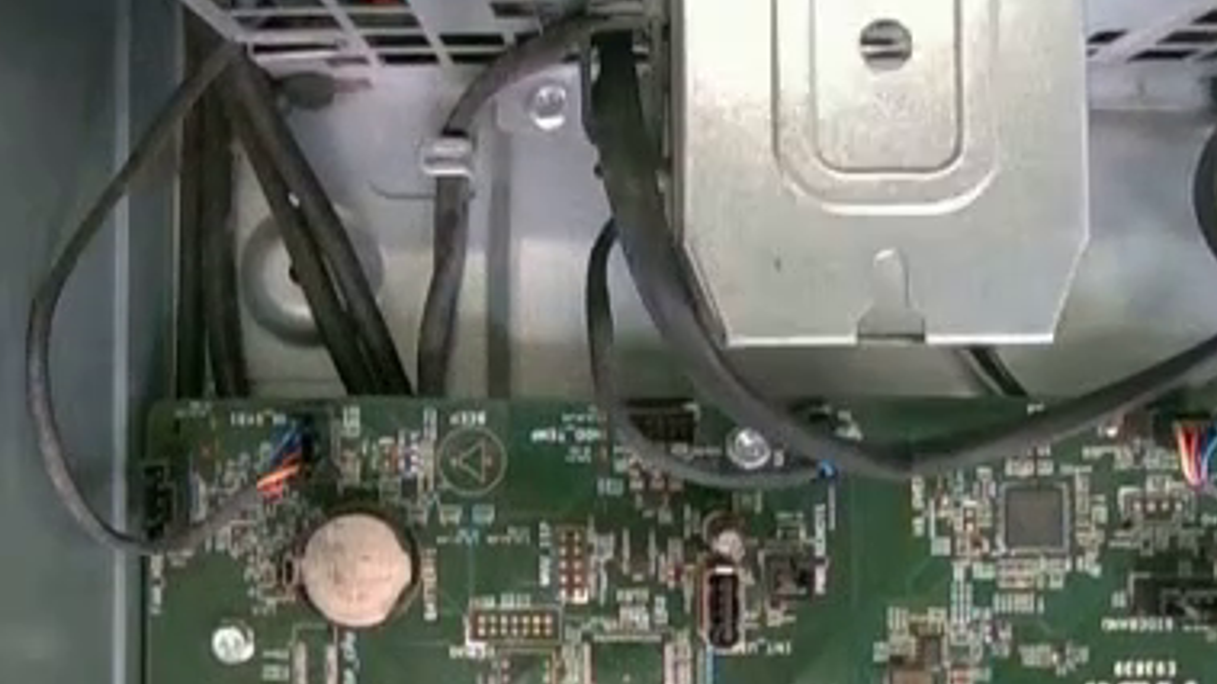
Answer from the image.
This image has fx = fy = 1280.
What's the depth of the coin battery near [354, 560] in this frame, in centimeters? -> Around 22.7 centimeters
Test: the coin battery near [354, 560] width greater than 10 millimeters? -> Yep
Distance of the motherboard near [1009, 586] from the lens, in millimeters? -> Around 231 millimeters
